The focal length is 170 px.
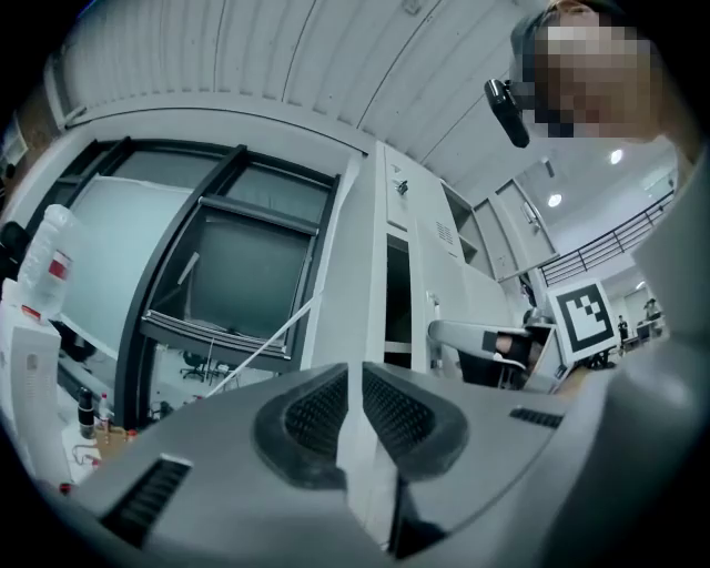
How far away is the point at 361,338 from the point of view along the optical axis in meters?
0.254

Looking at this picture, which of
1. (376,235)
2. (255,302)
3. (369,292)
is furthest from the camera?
(255,302)

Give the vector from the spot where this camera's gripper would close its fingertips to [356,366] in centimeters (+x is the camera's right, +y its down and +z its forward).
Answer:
(-0.8, 7.5, 13.2)

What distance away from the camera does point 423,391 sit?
68 mm

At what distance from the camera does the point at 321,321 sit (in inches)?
22.00

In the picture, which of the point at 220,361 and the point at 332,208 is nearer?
the point at 220,361

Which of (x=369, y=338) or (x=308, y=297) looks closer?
(x=369, y=338)

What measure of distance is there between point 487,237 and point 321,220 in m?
1.195

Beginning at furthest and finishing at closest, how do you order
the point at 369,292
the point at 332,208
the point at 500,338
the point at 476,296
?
the point at 332,208 → the point at 476,296 → the point at 369,292 → the point at 500,338

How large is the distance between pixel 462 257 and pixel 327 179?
1.450 m

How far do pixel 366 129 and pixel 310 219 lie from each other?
1.015 metres

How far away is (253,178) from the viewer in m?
1.210

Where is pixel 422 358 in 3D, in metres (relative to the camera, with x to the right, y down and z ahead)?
(0.077, 0.089, 0.181)

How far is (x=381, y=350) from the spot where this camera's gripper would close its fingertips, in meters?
0.141

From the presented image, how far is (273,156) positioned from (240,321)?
4.659ft

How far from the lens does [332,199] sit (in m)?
1.259

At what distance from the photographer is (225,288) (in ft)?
2.940

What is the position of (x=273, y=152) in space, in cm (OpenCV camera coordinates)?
(-74.2, -117.3, 117.8)

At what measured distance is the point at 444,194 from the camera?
57.8cm

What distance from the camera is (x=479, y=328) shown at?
14.5 centimetres

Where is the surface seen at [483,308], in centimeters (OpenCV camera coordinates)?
(36.4, 7.3, 41.4)

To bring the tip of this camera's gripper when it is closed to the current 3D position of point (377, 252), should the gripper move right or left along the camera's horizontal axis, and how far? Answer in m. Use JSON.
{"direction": "right", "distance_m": 0.031}

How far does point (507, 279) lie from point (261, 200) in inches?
65.56

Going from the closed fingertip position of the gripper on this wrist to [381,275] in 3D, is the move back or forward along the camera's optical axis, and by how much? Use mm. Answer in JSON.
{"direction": "forward", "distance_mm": 180}

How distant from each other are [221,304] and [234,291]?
124mm

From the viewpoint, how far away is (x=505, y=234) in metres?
0.543
